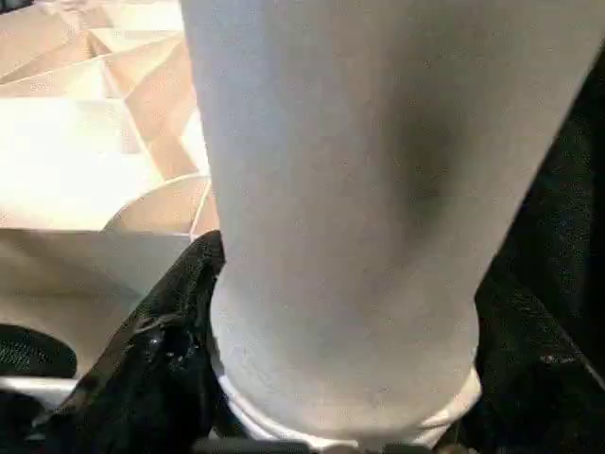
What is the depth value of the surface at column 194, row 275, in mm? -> It's roughly 83 millimetres from the lens.
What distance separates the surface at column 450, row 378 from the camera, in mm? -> The surface at column 450, row 378 sits about 74 millimetres away.
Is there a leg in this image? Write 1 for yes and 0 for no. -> 1
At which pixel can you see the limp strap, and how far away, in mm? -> The camera can't see the limp strap from here.
